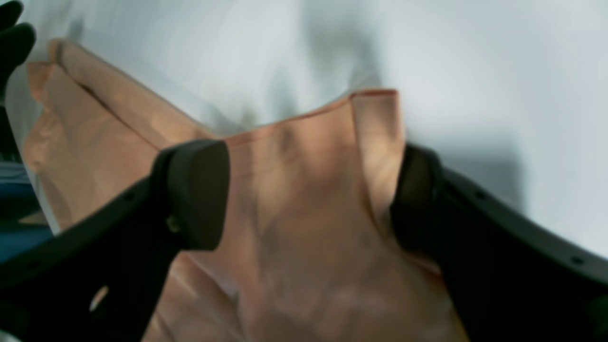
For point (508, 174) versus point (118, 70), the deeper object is point (118, 70).
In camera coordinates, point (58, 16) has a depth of 0.31 meters.
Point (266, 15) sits 0.15 meters from the camera.
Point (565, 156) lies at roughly 0.08 meters from the camera.
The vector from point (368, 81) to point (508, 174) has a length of 0.07 meters.
